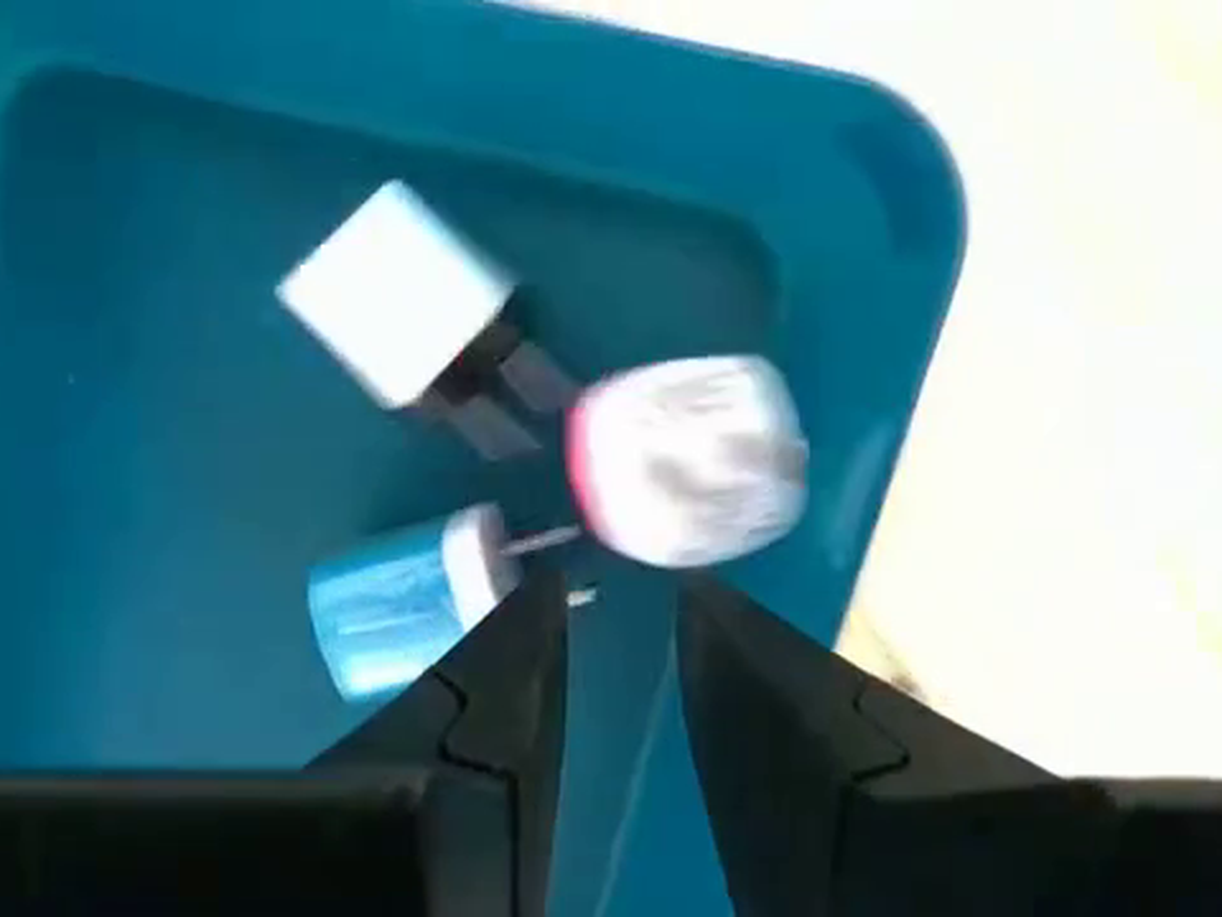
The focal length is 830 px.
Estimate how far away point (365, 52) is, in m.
0.129
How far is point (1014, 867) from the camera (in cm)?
4.1
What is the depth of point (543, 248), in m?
0.162
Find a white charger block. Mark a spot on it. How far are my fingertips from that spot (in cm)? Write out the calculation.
Where the fingertips would meet: at (624, 604), depth: about 10.9 cm
White charger block: at (395, 291), depth: about 13.7 cm
Ahead = object depth - fingertip depth = 13.7 - 10.9 = 2.8 cm
Right of the fingertips: about -3.5 cm
Down from the fingertips: about -4.7 cm
Total distance = sqrt(ahead^2 + right^2 + down^2) = sqrt(2.8^2 + (-3.5)^2 + (-4.7)^2) = 6.5 cm
